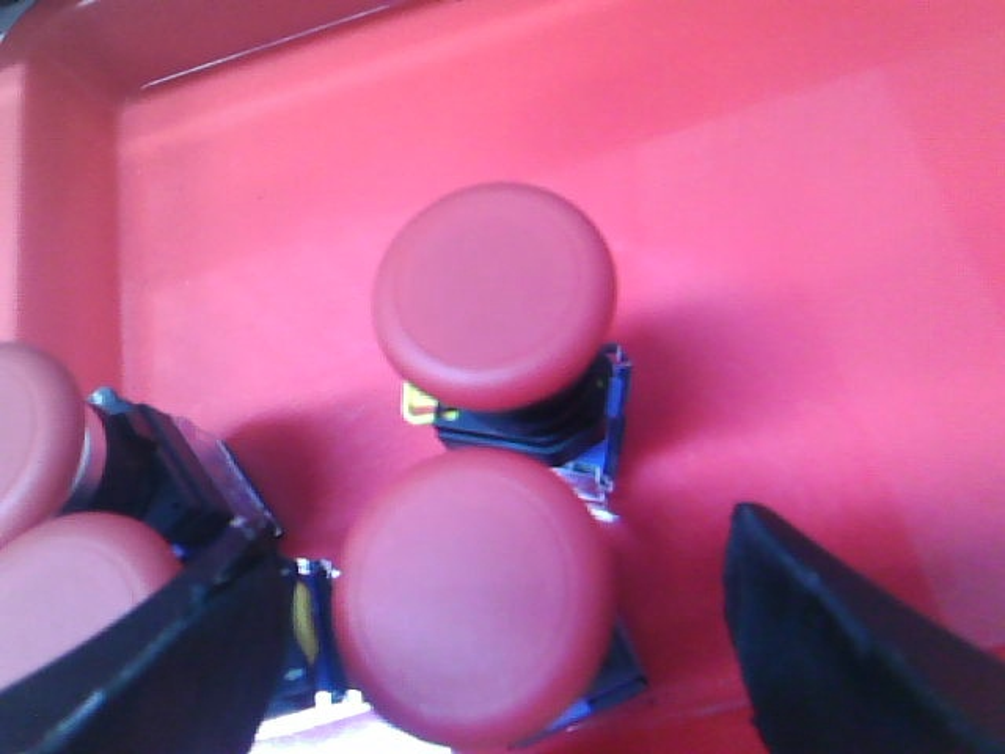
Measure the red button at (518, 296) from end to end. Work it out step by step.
Actual span ~ 3.7 cm
Opposite edges: (374, 296), (614, 296)
Span in pixels = 614 - 374 = 240 px
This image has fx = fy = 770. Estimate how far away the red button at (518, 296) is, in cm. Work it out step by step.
Depth = focal length * actual span / span in pixels = 770 * 3.7 / 240 = 11.9 cm
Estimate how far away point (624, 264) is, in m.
0.201
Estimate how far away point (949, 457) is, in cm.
17.0
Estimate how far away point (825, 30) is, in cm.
21.7
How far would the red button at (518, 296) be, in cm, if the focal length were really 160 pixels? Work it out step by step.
Depth = focal length * actual span / span in pixels = 160 * 3.7 / 240 = 2.5 cm
